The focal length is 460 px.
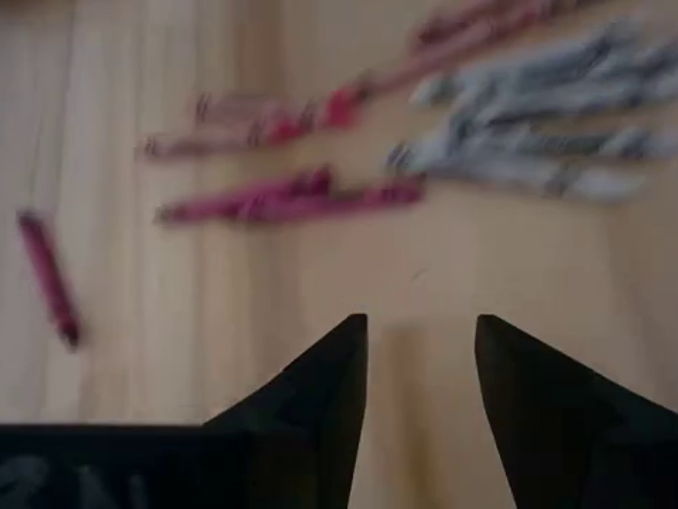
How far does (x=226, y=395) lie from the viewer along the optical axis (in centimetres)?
18.6

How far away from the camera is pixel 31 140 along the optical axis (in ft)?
0.938

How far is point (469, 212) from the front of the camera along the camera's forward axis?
166 millimetres

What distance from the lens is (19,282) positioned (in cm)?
25.5

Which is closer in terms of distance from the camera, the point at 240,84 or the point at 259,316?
the point at 259,316

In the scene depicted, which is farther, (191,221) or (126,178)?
(126,178)

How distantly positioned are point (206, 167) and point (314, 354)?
0.164 m

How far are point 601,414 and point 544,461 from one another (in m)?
0.017

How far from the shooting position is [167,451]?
35 mm

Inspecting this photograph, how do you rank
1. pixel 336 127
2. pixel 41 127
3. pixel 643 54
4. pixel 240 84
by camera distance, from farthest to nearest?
1. pixel 41 127
2. pixel 240 84
3. pixel 336 127
4. pixel 643 54

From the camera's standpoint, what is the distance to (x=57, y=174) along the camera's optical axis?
0.268 metres

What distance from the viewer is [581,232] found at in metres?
0.148

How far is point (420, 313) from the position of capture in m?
0.163

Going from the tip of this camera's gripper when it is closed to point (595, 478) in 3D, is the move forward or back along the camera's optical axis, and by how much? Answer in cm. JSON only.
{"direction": "back", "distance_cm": 5.2}

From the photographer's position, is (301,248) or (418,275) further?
(301,248)

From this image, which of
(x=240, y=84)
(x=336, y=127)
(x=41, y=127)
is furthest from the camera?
(x=41, y=127)

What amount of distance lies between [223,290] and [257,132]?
74 millimetres

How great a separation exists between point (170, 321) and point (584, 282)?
16.8 centimetres

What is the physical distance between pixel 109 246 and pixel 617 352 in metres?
0.226

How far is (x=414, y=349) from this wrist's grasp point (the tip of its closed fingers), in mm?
55

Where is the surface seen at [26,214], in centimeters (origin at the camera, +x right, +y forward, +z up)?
(-16.8, 26.4, 2.2)

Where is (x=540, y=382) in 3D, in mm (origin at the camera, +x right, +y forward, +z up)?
(32, 70, -20)

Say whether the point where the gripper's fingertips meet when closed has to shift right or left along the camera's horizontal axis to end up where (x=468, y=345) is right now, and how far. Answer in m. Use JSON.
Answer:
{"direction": "right", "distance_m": 0.023}

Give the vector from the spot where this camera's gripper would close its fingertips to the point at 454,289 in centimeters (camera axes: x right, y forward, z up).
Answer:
(2.0, 5.3, 0.8)

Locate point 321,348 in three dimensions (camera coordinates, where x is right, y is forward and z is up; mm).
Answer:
(-3, 85, -17)

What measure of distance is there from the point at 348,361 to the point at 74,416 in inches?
7.42

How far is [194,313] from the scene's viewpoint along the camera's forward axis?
0.204m
